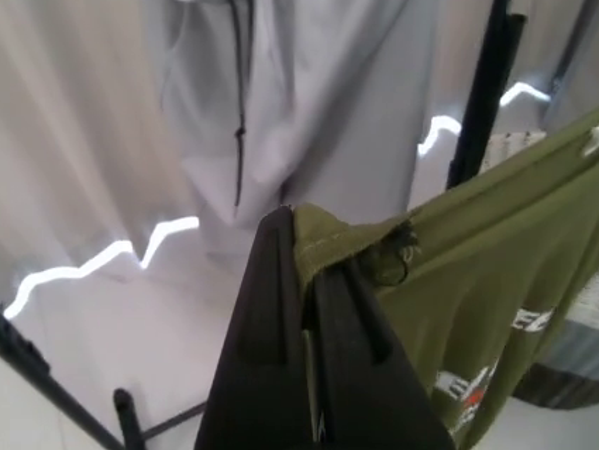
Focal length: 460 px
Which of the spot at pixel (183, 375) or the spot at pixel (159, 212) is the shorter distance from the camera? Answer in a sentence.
The spot at pixel (183, 375) is in front.
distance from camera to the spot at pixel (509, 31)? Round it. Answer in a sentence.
It's roughly 0.61 m from the lens.
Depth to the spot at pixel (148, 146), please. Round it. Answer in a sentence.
It's 1.14 m away.
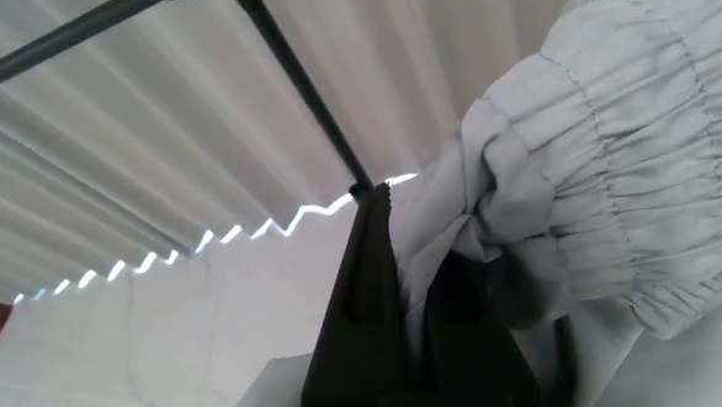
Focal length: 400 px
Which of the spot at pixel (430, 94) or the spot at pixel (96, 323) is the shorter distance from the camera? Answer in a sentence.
The spot at pixel (430, 94) is in front.
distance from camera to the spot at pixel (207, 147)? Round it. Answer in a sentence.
It's roughly 1.35 m from the lens.
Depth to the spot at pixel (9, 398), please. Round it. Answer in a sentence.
It's 1.74 m away.
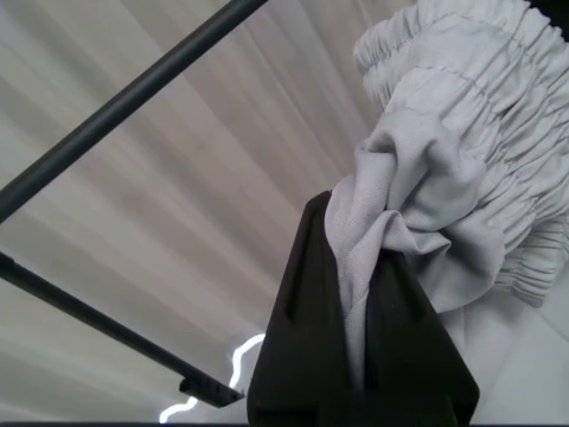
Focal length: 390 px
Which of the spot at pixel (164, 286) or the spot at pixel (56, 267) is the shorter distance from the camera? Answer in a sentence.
The spot at pixel (56, 267) is in front.
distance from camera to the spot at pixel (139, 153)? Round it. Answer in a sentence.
It's roughly 1.04 m from the lens.
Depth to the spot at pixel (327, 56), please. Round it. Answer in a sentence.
It's 1.20 m away.
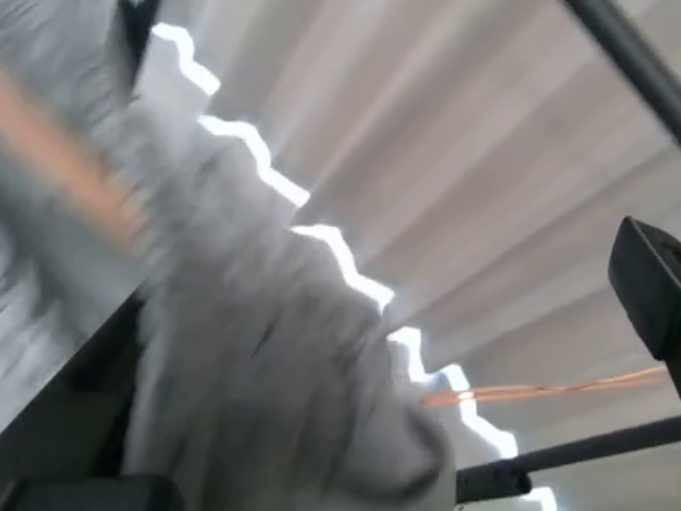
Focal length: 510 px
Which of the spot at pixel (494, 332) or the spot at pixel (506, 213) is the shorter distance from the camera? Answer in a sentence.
The spot at pixel (506, 213) is in front.
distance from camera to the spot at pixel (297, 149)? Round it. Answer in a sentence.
It's roughly 1.45 m from the lens.
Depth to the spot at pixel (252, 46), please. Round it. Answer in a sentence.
It's 1.35 m away.
